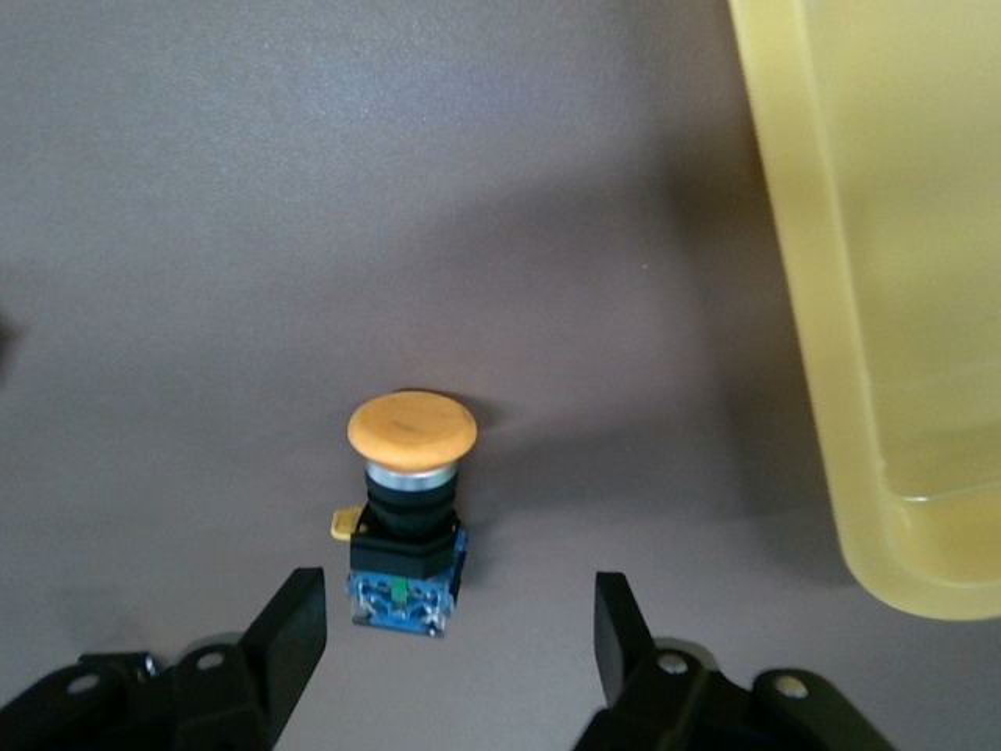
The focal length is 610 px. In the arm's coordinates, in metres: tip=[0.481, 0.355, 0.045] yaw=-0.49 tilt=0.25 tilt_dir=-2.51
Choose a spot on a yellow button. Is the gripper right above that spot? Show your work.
Yellow button: at (409, 431)
Where the gripper would land: (488, 498)
Gap right in the image ~ -0.018 m
Gap up in the image ~ 0.039 m
Image right, in the arm's axes = (cos(yaw), sin(yaw)) = (cos(-0.49), sin(-0.49)) = (0.882, -0.471)
Image up, in the arm's axes = (-sin(yaw), cos(yaw)) = (0.471, 0.882)
Move = gap right * image right + gap up * image up = -0.018 * (0.882, -0.471) + 0.039 * (0.471, 0.882) = (0.002, 0.043) m
Goal = tip + move = (0.481, 0.355) + (0.002, 0.043) = (0.483, 0.398) m
Length of the move = sqrt(0.002**2 + 0.043**2) = 0.043 m
Lined up (within 0.02 m)? 0.043 >= 0.02, so no
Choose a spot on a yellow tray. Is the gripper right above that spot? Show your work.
Yellow tray: at (878, 93)
Where the gripper would land: (488, 498)
Gap right in the image ~ 0.105 m
Gap up in the image ~ 0.128 m
Image right, in the arm's axes = (cos(yaw), sin(yaw)) = (cos(-0.49), sin(-0.49)) = (0.882, -0.471)
Image up, in the arm's axes = (-sin(yaw), cos(yaw)) = (0.471, 0.882)
Move = gap right * image right + gap up * image up = 0.105 * (0.882, -0.471) + 0.128 * (0.471, 0.882) = (0.153, 0.063) m
Goal = tip + move = (0.481, 0.355) + (0.153, 0.063) = (0.634, 0.418) m
Length of the move = sqrt(0.153**2 + 0.063**2) = 0.165 m
Lined up (within 0.02 m)? 0.165 >= 0.02, so no
